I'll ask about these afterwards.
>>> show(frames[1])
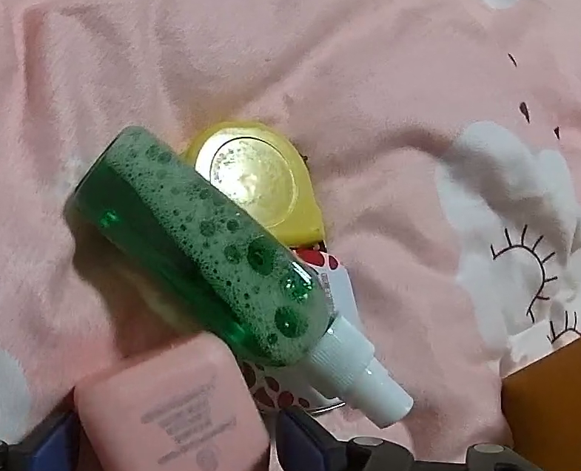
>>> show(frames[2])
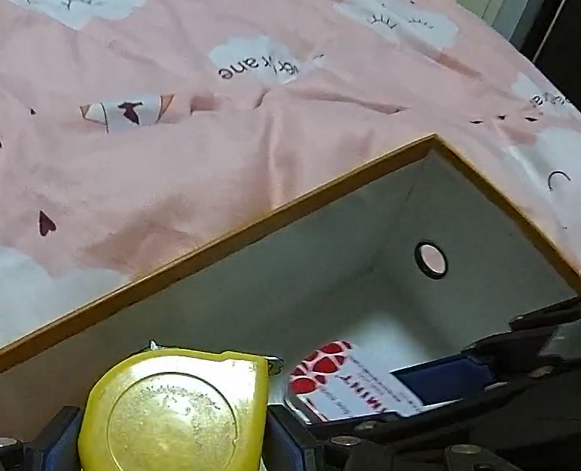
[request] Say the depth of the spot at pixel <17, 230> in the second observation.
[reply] 28.2 centimeters
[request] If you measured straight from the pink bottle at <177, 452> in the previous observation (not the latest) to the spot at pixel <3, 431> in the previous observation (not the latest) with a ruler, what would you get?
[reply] 4.6 centimeters
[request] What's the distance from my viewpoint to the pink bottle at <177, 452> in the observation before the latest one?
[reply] 12.1 centimeters
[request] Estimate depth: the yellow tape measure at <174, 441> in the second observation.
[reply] 12.1 centimeters
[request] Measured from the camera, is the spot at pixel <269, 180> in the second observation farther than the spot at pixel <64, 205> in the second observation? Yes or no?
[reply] yes
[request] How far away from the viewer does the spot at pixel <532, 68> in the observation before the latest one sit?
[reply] 43.9 centimeters
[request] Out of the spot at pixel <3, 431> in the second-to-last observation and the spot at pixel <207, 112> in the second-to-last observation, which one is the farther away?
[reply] the spot at pixel <207, 112> in the second-to-last observation
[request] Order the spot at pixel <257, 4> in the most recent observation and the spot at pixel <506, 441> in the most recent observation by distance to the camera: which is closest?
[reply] the spot at pixel <506, 441> in the most recent observation
